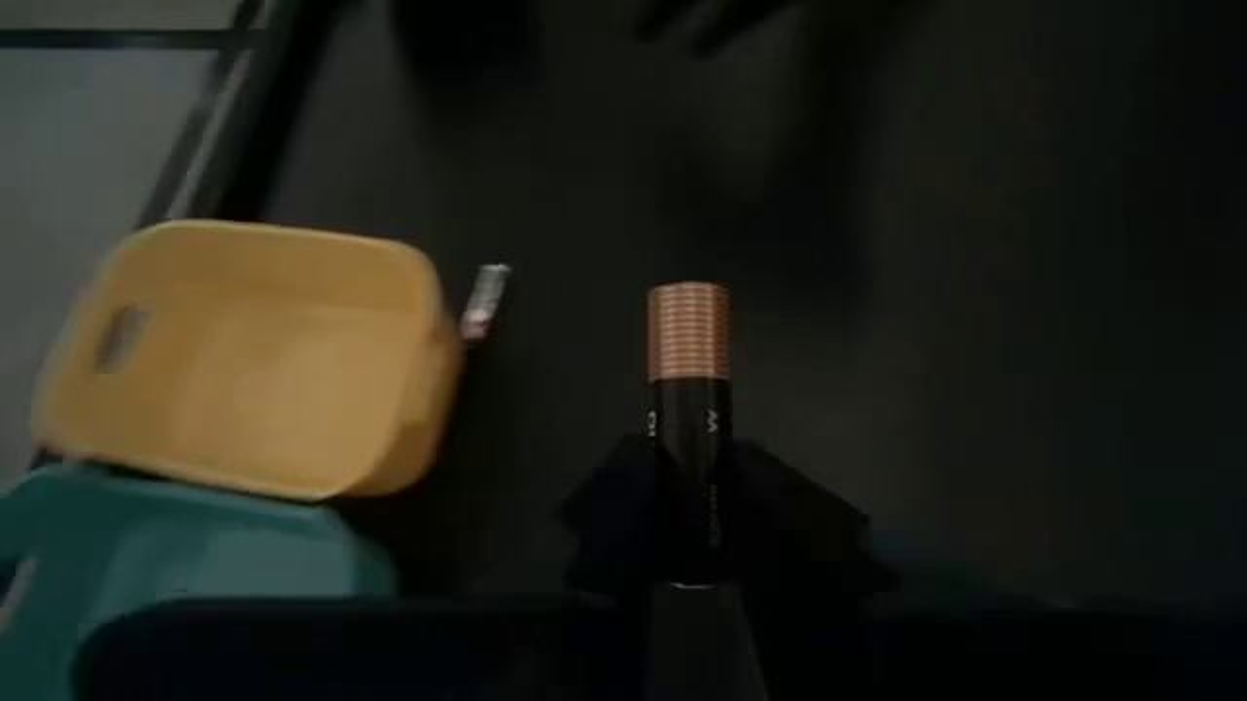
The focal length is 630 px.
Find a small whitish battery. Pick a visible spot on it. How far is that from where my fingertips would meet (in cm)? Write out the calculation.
Where the fingertips would meet: pixel (686, 466), depth ≈ 11.0 cm
Small whitish battery: pixel (486, 300), depth ≈ 30.5 cm
Ahead = object depth - fingertip depth = 30.5 - 11.0 = 19.5 cm
Right of the fingertips ≈ -7.9 cm
Down from the fingertips ≈ -4.6 cm
Straight-line distance = √(ahead² + right² + down²) = √(19.5² + (-7.9)² + (-4.6)²) = 21.5 cm
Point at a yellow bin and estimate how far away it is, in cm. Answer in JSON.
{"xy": [254, 380], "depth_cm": 30.8}
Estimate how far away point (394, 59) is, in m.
0.380
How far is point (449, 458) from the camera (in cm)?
28.7
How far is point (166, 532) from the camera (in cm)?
28.1
